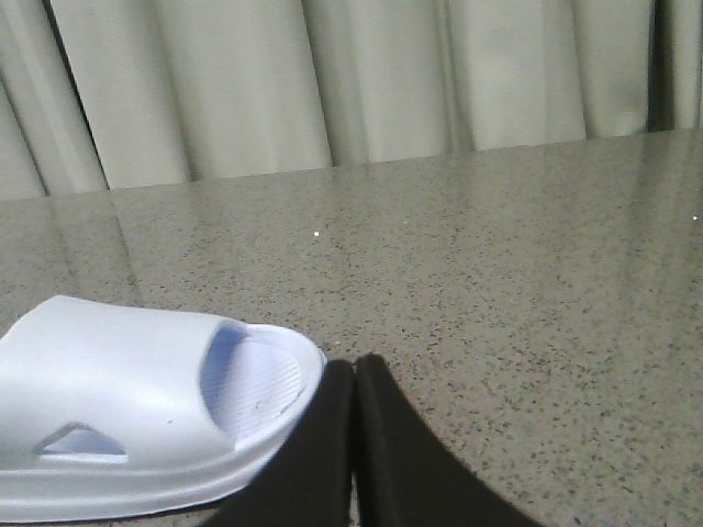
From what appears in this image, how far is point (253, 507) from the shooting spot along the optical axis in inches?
2.55

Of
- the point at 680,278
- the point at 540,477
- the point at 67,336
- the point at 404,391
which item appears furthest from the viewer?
the point at 680,278

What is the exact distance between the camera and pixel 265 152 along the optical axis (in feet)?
2.121

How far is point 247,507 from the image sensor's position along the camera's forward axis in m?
0.065

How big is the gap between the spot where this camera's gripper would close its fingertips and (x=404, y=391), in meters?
0.142

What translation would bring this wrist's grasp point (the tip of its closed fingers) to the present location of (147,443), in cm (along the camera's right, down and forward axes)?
(-7.6, 3.8, 8.0)

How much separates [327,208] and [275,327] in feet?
0.825

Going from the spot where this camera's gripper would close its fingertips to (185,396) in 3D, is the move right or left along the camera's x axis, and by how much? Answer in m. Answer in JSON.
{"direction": "left", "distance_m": 0.065}

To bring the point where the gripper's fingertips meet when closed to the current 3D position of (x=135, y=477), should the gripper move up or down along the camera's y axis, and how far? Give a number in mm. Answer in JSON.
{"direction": "down", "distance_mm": 52}

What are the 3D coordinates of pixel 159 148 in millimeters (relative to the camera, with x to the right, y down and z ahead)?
(-229, -121, 634)

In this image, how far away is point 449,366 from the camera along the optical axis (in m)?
0.266

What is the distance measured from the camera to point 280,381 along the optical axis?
238 millimetres

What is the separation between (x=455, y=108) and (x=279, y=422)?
1.666 ft

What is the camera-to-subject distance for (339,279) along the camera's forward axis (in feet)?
1.202

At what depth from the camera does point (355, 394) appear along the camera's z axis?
0.311 feet

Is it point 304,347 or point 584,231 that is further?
point 584,231

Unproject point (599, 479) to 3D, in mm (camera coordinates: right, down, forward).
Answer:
(89, 83, 197)

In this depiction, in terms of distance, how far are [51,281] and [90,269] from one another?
1.13 inches

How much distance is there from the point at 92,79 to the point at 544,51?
493mm

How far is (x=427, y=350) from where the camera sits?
0.280 meters

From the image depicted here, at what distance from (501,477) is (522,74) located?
0.497 meters

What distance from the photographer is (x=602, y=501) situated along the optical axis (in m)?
0.188

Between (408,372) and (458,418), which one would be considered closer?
(458,418)

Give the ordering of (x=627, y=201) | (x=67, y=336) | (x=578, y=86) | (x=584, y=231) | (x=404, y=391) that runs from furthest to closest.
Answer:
(x=578, y=86)
(x=627, y=201)
(x=584, y=231)
(x=404, y=391)
(x=67, y=336)

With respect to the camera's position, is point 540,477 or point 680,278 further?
point 680,278

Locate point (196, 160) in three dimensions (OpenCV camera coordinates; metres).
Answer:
(-0.196, -0.112, 0.664)

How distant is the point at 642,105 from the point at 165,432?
645 mm
